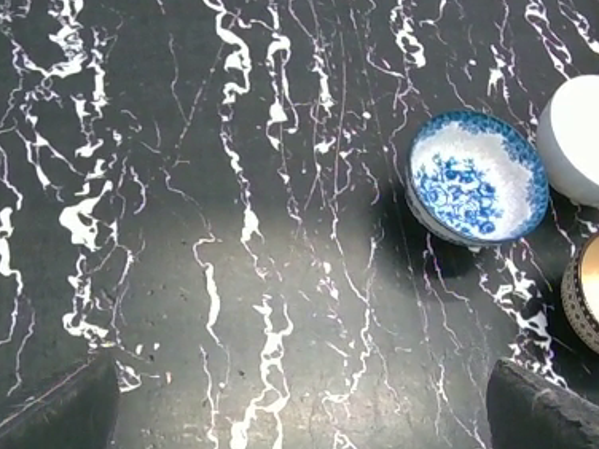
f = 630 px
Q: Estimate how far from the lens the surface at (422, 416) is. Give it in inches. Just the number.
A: 17.6
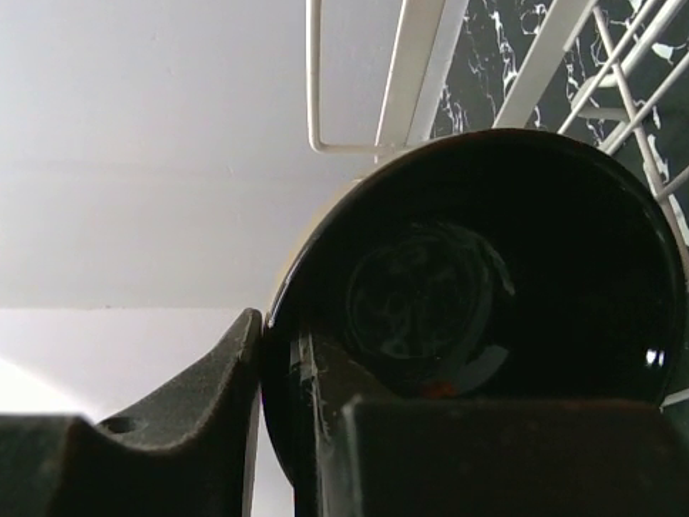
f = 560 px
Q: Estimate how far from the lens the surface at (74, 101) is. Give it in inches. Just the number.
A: 23.5
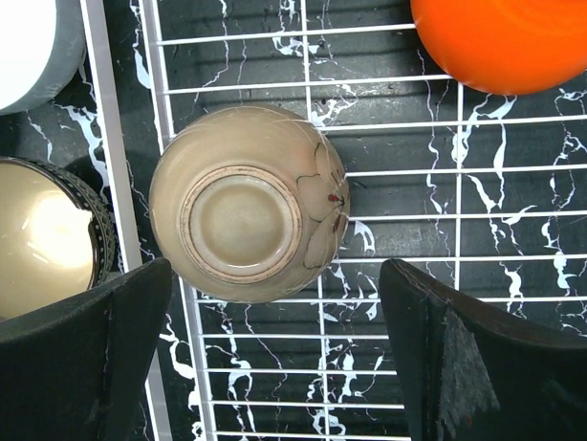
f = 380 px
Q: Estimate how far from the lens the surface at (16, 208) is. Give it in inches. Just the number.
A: 10.2
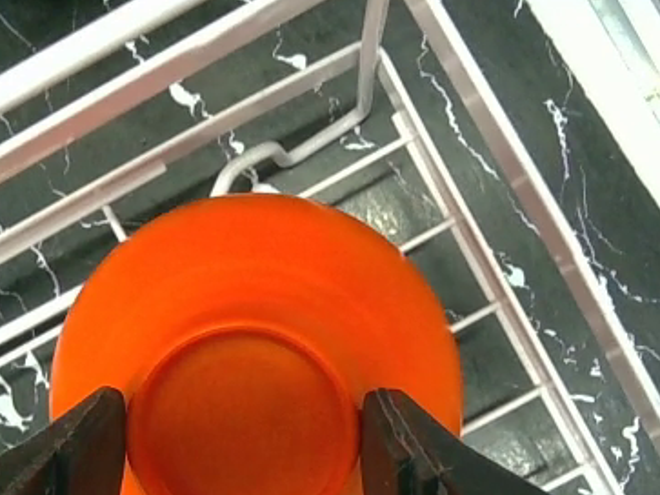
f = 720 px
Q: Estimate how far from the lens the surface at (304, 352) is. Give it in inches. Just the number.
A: 5.8
